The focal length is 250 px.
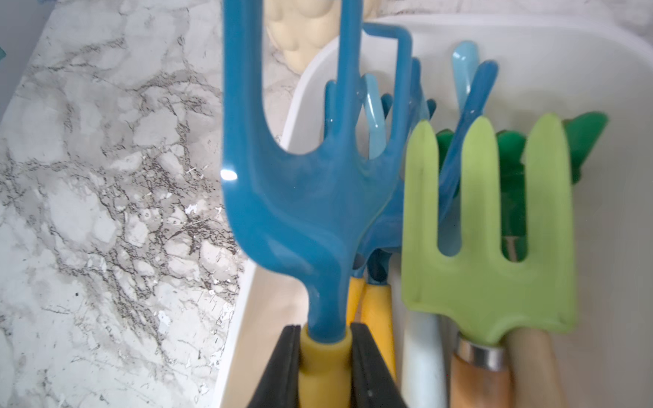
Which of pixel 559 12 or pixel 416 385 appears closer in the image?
pixel 416 385

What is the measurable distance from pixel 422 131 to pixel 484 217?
0.048m

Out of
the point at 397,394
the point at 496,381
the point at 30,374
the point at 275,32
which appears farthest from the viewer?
the point at 30,374

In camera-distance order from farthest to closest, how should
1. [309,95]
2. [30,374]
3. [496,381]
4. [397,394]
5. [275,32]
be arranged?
[30,374]
[275,32]
[309,95]
[496,381]
[397,394]

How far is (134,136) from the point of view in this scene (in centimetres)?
24.8

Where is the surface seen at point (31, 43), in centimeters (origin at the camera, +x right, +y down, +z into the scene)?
(-44.7, -22.6, 35.7)

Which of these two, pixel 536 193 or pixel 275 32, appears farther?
pixel 275 32

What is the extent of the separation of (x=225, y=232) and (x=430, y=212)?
161 mm

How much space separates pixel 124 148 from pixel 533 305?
0.339 metres

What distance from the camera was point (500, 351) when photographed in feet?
0.363

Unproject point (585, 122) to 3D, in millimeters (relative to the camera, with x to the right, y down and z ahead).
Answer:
(118, -35, 117)

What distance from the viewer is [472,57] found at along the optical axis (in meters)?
0.128

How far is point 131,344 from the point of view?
20.7cm

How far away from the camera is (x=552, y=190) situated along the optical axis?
11.4 cm

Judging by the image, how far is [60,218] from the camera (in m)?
0.251

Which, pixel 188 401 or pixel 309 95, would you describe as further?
pixel 188 401

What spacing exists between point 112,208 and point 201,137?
0.113 metres

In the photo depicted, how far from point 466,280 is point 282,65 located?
20.9 centimetres

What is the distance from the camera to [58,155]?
26.9 cm

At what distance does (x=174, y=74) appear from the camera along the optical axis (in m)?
0.250

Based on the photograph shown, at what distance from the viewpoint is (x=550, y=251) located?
111 millimetres

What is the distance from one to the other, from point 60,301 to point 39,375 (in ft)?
0.200

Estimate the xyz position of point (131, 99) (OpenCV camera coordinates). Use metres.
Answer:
(-0.209, -0.105, 0.258)
